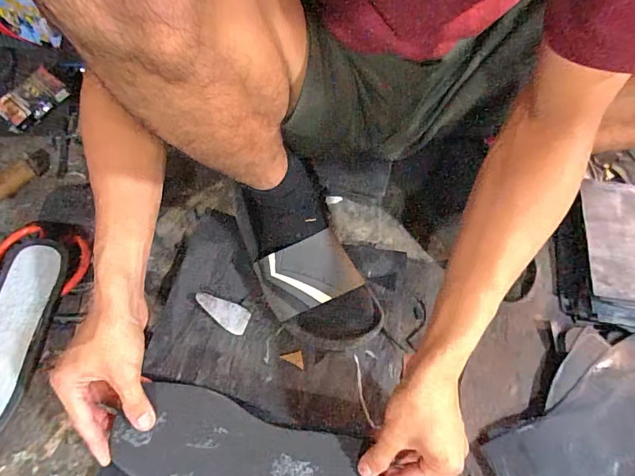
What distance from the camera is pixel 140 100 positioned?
0.229 metres

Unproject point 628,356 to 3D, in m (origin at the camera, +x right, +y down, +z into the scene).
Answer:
(0.371, 0.140, 0.524)

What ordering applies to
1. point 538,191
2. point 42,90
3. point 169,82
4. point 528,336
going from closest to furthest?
1. point 169,82
2. point 538,191
3. point 528,336
4. point 42,90

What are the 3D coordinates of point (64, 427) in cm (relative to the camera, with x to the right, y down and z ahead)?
(-26.5, 19.8, 45.0)

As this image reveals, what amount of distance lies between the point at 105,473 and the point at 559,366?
19.55 inches

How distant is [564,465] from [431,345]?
0.730 feet

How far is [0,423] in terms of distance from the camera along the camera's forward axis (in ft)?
1.427

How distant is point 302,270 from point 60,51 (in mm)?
545

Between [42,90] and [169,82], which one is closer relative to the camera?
[169,82]

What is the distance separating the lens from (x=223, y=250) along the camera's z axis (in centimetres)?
54.6

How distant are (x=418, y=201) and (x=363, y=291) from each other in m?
0.149

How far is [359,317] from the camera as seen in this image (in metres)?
0.504

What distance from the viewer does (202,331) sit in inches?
19.54

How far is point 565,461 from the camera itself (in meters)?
0.454

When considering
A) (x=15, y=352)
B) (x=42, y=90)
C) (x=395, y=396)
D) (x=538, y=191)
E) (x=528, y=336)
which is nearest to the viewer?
(x=538, y=191)

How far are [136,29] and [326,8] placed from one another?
0.598ft

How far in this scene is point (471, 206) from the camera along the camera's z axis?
15.33 inches

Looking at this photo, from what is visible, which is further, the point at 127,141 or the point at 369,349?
the point at 369,349

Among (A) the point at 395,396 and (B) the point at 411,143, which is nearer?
(A) the point at 395,396

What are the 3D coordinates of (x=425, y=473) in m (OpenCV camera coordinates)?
(0.092, 0.201, 0.376)

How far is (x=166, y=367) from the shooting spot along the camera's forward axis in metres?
0.472

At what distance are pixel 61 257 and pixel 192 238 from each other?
0.155 m

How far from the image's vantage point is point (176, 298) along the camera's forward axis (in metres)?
0.510
